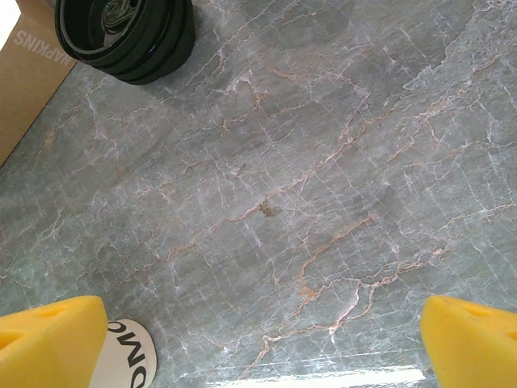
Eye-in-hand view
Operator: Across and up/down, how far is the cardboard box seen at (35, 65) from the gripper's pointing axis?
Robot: Left: 20.0 cm, up: 5.2 cm.
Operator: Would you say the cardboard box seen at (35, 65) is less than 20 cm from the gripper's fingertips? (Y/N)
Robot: N.
